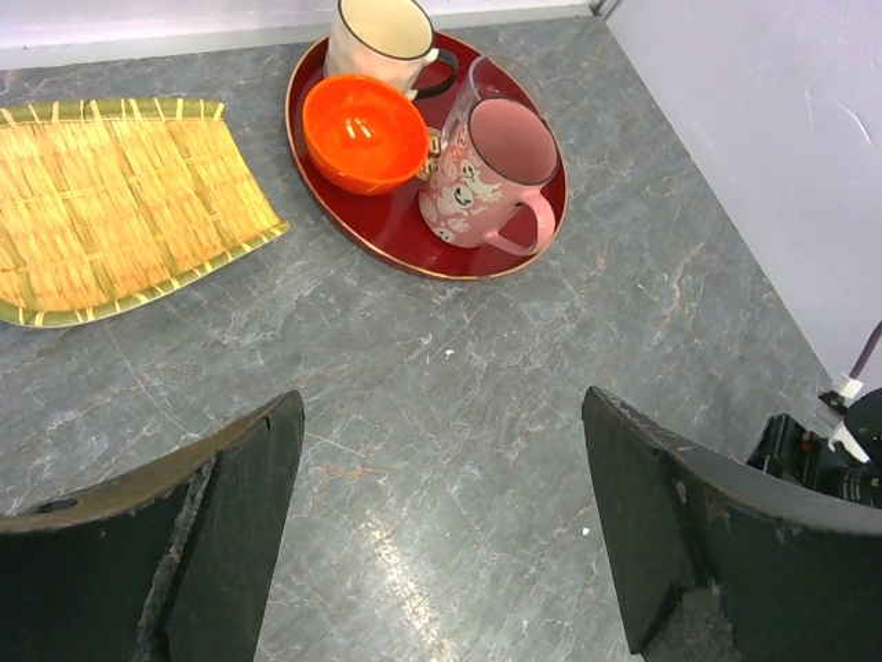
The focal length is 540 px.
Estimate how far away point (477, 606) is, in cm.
42.6
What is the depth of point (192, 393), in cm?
39.3
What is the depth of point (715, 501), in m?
0.075
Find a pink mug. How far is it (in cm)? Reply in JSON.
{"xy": [489, 173], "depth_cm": 42.6}
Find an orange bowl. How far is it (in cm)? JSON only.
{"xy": [365, 131], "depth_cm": 49.1}
